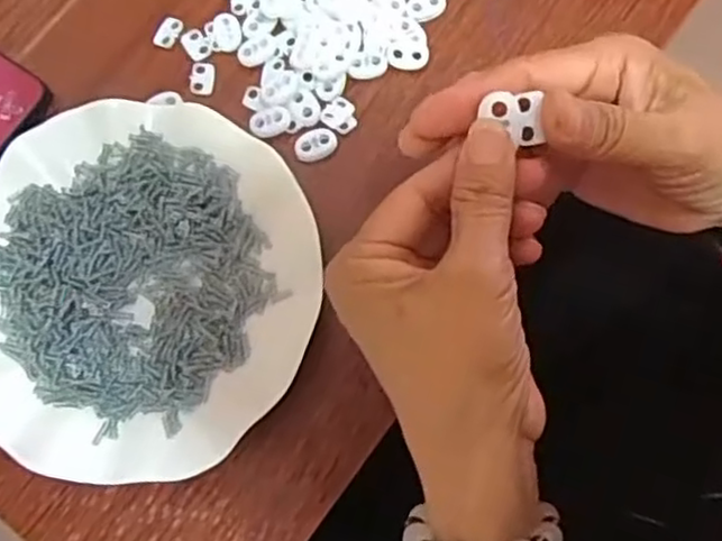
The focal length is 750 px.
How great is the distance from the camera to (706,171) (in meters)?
0.27

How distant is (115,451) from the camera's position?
0.35m

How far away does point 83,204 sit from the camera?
382mm

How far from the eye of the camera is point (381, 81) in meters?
0.41

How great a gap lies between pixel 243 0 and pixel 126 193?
132 mm

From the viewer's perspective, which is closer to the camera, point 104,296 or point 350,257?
point 350,257

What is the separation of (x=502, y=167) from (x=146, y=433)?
0.683ft

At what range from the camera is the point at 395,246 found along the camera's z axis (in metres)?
0.27

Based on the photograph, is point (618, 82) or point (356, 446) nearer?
point (618, 82)

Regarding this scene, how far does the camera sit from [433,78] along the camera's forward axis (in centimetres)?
40.8

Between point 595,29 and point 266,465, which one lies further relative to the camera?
point 595,29

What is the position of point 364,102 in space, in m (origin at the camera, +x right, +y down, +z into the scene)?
(0.002, -0.091, 0.406)

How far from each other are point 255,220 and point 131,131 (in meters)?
0.08

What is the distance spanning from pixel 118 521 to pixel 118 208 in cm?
15.4

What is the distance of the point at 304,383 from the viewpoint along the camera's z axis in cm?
35.8

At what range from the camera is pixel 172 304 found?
1.231ft

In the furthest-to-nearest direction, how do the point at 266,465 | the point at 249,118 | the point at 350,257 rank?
the point at 249,118, the point at 266,465, the point at 350,257

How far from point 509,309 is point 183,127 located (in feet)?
0.72

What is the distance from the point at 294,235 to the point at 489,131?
137 mm

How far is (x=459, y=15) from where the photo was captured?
418 mm

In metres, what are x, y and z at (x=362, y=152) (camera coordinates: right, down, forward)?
(0.001, -0.063, 0.397)

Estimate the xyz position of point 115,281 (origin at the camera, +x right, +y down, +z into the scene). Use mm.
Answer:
(-123, 5, 377)

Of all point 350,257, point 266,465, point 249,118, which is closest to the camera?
point 350,257
